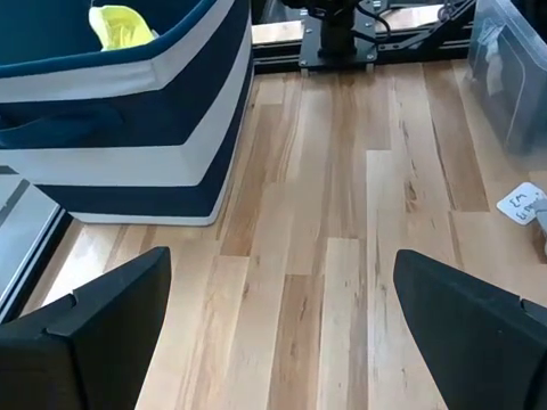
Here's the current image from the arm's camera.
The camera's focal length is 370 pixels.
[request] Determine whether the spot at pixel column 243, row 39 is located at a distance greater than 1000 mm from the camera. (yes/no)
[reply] No.
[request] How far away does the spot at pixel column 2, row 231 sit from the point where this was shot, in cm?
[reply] 200.8 cm.
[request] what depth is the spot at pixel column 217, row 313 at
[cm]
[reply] 41.0 cm.
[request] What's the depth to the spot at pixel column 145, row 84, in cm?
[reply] 29.0 cm.
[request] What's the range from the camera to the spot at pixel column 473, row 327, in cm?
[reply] 7.6 cm.
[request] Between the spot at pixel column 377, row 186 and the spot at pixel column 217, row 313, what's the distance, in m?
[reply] 0.260 m.
